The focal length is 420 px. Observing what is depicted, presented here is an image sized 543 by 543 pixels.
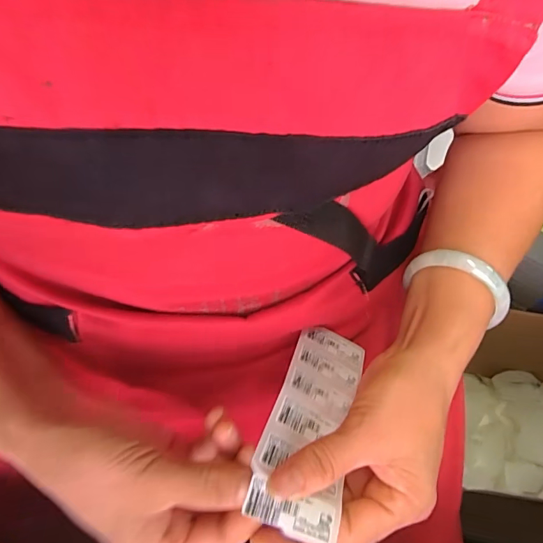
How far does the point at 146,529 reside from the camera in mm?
200

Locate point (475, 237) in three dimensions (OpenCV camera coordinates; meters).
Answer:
(0.140, -0.022, 0.284)

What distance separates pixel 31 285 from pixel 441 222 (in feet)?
0.910

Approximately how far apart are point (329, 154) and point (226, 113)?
5.2cm

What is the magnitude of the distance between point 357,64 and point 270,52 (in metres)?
0.036

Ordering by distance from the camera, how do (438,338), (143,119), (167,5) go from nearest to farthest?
1. (167,5)
2. (143,119)
3. (438,338)

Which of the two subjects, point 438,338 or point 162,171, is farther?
point 438,338

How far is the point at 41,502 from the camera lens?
1.323ft

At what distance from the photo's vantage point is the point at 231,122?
18.4 cm

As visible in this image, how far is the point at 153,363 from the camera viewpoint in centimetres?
29.5

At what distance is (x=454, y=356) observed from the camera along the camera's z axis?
0.753ft

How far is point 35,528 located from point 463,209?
474 millimetres

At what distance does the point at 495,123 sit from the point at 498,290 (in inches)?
4.71

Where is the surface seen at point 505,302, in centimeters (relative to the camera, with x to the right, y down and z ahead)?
(14.8, 2.0, 25.9)

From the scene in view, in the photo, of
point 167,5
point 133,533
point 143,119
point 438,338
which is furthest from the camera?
point 438,338

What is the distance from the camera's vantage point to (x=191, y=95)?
0.566 feet

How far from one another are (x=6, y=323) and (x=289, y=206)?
0.652 feet

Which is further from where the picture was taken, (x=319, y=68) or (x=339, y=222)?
(x=339, y=222)

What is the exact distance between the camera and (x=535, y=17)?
0.583 ft

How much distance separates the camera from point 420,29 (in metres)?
0.172

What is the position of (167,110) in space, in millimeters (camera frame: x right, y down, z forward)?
(-40, -62, 174)

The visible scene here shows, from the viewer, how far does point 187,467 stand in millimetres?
203
